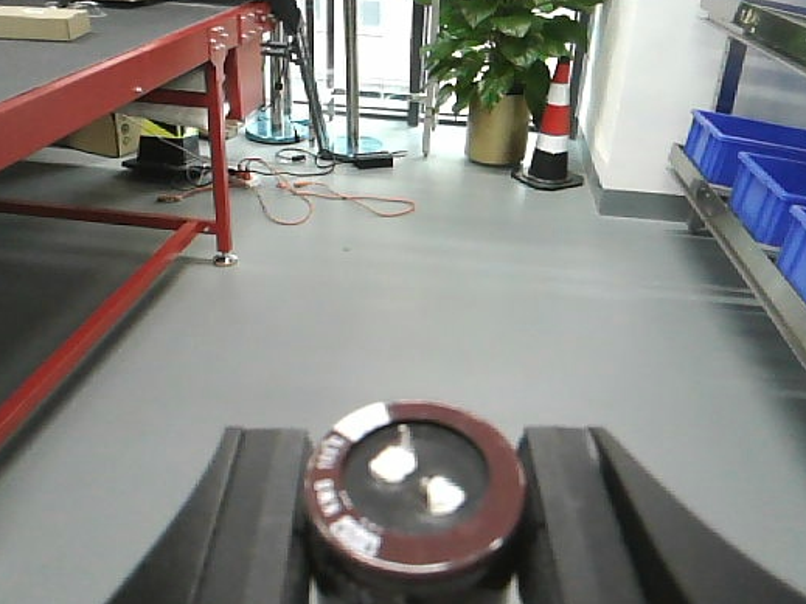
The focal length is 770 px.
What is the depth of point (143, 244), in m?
2.60
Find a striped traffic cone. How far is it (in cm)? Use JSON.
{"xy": [547, 174], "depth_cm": 318.5}
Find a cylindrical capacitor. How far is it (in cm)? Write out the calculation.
Location: (412, 482)
Edges: (312, 536), (513, 536)
Span in the image = 513 - 312 = 201 px
True span ~ 2.4 cm
Depth = focal length * true span / span in the image = 770 * 2.4 / 201 = 9.2 cm
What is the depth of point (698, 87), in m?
2.69
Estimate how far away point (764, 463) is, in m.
1.74
